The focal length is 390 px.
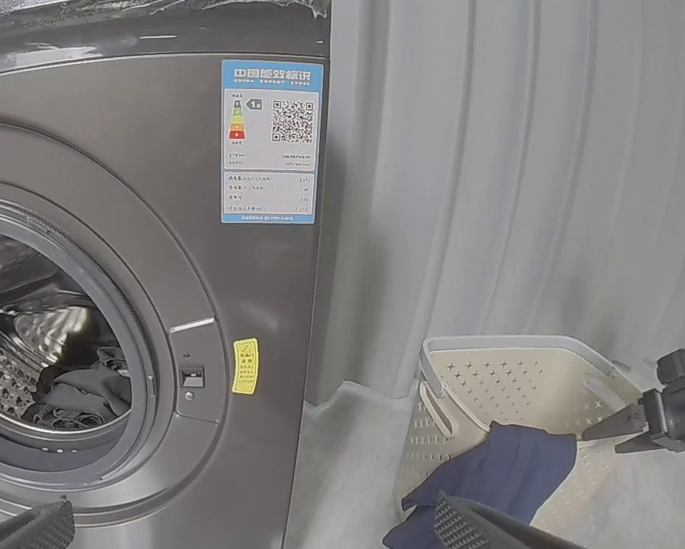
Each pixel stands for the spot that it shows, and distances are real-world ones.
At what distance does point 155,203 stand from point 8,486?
0.40m

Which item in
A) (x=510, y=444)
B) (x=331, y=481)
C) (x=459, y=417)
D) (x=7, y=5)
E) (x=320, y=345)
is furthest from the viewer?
(x=320, y=345)

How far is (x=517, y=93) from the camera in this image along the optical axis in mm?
851

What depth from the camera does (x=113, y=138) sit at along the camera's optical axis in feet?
0.74

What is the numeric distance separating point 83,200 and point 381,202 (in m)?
0.76

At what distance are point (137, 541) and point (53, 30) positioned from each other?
1.760ft

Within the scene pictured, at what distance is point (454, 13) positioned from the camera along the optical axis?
2.460 feet

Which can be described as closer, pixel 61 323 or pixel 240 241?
pixel 240 241

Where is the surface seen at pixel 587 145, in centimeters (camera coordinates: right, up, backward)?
(70.4, 36.7, -102.4)

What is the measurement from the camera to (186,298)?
0.929 ft

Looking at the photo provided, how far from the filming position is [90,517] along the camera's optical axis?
337 millimetres

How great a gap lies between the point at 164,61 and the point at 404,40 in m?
0.75

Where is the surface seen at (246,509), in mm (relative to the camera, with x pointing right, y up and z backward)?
(-98, -264, -376)

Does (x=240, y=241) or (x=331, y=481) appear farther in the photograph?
(x=331, y=481)

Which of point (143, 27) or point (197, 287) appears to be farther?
point (197, 287)

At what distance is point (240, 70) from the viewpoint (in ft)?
0.76

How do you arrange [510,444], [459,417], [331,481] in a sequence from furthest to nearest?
[331,481] → [459,417] → [510,444]

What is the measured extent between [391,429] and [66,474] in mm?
797

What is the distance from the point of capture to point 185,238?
0.858 feet

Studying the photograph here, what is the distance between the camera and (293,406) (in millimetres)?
335

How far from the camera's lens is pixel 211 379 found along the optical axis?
1.023ft

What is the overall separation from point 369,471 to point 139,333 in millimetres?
701

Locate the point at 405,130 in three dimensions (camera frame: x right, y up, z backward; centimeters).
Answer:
(14.9, 32.3, -86.8)
